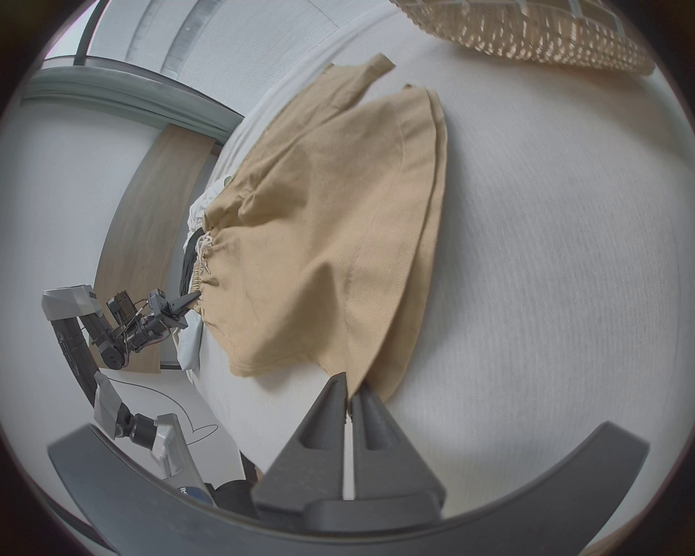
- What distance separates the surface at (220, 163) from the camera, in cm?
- 75.7cm
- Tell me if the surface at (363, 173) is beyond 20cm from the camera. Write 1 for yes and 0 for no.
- 0
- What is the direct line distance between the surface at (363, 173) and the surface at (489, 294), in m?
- 0.097m
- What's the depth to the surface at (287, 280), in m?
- 0.153m
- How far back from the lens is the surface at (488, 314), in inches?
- 2.6in
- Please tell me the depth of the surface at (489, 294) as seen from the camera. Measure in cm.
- 6.7cm
